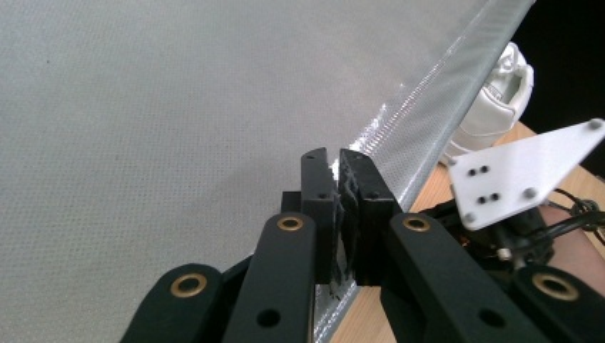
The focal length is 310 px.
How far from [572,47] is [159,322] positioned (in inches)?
28.40

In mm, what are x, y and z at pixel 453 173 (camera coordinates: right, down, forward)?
(100, 2, 204)

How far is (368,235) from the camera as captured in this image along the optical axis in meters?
0.08

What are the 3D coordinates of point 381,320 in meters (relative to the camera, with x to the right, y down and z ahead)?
(0.075, 0.139, 0.285)

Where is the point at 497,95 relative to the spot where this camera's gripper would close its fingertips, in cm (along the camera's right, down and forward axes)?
(25.3, -10.8, 29.9)

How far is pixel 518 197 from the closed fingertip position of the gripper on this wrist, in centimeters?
12.4

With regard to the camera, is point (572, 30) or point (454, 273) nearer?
point (454, 273)

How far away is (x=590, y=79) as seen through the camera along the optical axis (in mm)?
520

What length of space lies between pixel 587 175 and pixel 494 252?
0.42m

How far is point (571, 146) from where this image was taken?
0.17 meters

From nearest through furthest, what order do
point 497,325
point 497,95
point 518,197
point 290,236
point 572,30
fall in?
point 497,325 → point 290,236 → point 518,197 → point 497,95 → point 572,30

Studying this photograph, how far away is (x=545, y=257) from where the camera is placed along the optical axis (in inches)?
7.44

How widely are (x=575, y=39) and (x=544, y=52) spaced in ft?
0.15

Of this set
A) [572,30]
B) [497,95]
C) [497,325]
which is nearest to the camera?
[497,325]

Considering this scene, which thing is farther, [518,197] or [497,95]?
[497,95]

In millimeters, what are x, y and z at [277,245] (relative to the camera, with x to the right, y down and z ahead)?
(-5, 16, 66)

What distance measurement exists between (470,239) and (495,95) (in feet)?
0.91

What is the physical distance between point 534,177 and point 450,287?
156 millimetres

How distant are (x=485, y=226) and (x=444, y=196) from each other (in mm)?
200

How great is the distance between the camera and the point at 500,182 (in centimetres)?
18.1

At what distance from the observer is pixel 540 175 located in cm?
16.9

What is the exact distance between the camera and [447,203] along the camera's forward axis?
0.825 ft

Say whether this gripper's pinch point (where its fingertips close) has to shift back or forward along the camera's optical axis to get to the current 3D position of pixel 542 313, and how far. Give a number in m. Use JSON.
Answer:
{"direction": "back", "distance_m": 0.061}

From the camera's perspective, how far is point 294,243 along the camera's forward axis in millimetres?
67

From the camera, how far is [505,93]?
0.41 m

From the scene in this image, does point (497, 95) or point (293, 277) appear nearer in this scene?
point (293, 277)

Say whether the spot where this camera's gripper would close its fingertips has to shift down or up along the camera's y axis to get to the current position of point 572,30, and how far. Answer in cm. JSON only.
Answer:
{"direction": "up", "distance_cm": 24.5}
